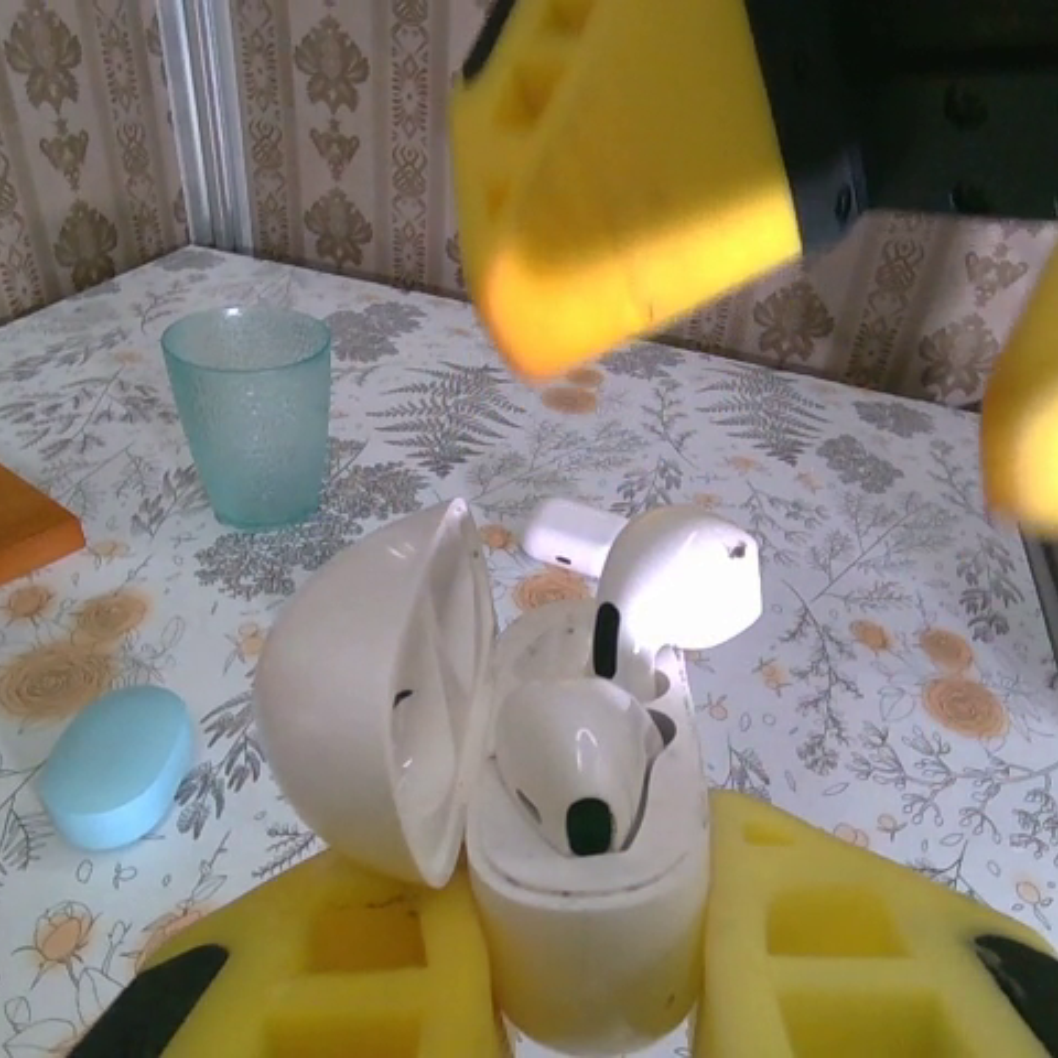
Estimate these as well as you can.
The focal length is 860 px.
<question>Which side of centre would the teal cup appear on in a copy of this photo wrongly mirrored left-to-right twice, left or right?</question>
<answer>Left</answer>
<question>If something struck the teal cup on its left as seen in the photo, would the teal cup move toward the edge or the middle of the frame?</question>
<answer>The middle</answer>
